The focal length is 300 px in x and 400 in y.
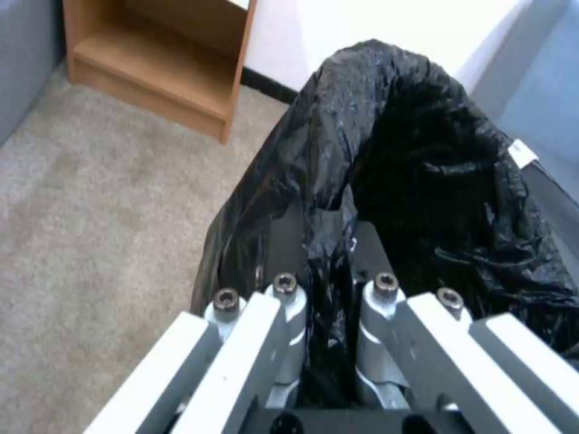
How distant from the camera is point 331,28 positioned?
3.220 ft

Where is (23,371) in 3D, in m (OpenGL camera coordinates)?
(-0.349, -0.152, -0.382)

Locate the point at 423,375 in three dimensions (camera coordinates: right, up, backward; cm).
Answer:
(3.3, -3.0, -7.3)

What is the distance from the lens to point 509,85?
3.161 feet

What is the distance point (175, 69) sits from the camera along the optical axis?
2.670ft

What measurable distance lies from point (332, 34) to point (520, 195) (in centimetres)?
88.8

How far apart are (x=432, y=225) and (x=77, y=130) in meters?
0.721

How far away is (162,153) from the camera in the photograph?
2.320 ft

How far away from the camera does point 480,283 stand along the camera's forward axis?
256mm

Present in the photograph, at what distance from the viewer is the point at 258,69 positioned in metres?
1.046

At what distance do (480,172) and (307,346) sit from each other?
0.680 ft

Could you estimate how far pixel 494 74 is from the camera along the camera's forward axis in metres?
1.023

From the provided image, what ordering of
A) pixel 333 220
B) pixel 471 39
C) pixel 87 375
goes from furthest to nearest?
pixel 471 39 → pixel 87 375 → pixel 333 220

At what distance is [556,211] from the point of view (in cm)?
71.5

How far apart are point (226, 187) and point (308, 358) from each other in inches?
25.84

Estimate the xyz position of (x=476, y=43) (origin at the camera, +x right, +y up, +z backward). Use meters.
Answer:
(0.647, 0.452, -1.020)

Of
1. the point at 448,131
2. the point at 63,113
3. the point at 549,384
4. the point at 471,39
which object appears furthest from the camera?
the point at 471,39

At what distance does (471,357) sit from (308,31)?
41.11 inches

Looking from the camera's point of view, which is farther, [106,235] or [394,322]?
[106,235]

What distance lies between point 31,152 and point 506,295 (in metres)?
0.769

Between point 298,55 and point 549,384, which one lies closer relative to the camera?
point 549,384

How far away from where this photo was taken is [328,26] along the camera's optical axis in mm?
979

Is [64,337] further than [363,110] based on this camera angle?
Yes
